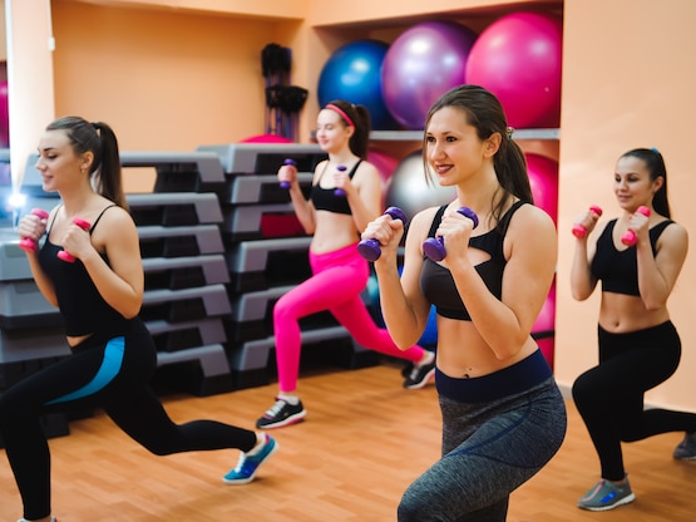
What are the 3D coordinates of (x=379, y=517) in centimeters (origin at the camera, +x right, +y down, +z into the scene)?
(11, 89, 334)

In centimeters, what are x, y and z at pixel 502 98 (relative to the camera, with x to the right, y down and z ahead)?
(77, -82, 481)

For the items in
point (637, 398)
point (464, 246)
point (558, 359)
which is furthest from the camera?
point (558, 359)

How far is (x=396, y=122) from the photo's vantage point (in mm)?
5987

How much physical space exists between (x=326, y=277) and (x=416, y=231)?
2288mm

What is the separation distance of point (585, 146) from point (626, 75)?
39 cm

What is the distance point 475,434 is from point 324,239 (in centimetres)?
259

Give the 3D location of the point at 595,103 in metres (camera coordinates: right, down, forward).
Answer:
(1.19, -0.76, 4.63)

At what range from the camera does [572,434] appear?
4.36m

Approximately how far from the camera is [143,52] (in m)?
5.81

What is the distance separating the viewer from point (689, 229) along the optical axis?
436 cm

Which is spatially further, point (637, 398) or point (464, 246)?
point (637, 398)

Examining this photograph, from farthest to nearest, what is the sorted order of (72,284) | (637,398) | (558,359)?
(558,359)
(637,398)
(72,284)

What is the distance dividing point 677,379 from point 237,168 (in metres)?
2.44

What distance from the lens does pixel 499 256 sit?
220cm

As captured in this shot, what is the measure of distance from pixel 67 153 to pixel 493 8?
2.95 metres

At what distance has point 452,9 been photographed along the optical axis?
17.5 ft

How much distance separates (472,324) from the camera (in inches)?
87.2

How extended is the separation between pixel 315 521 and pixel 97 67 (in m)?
3.36

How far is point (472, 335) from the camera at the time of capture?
2220 millimetres

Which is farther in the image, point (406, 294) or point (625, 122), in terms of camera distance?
point (625, 122)

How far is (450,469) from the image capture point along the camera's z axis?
2.07 meters

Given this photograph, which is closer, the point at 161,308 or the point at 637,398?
the point at 637,398
